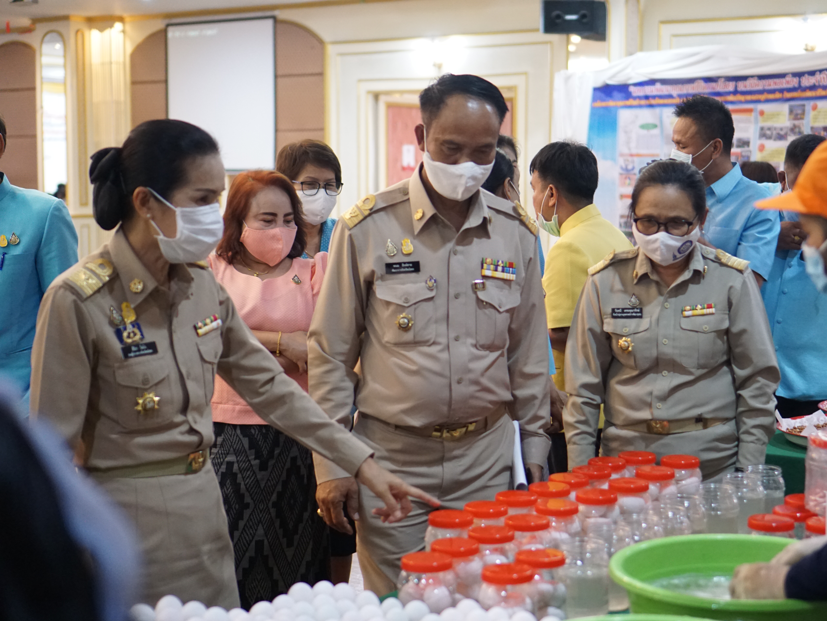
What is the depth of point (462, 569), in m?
2.541
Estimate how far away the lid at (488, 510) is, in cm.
280.5
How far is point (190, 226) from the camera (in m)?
2.595
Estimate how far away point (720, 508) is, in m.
3.019
